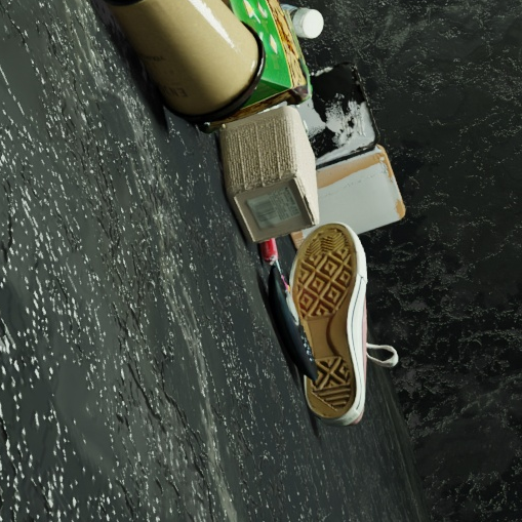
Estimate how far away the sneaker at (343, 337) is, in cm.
108.7
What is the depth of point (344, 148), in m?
1.324
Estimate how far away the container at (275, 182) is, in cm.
97.5
